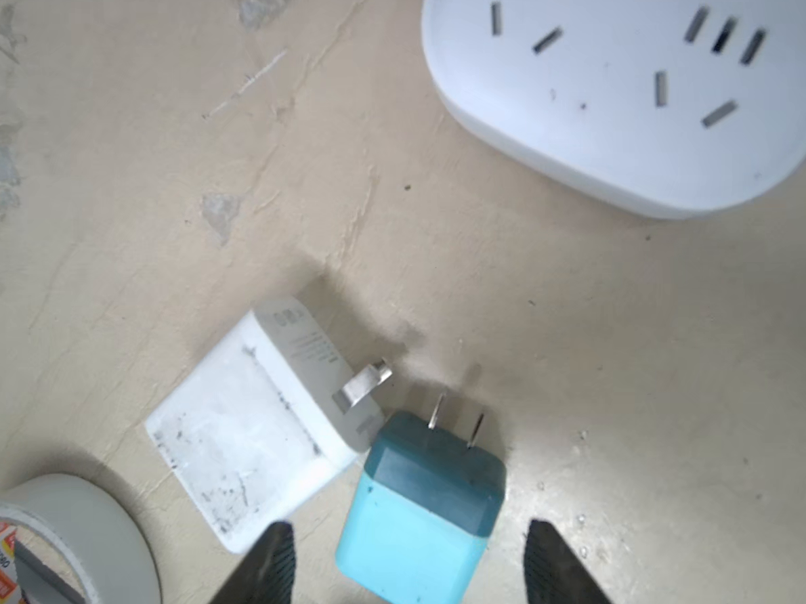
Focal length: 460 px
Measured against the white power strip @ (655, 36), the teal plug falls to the left in the image.
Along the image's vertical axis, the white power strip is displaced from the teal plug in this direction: up.
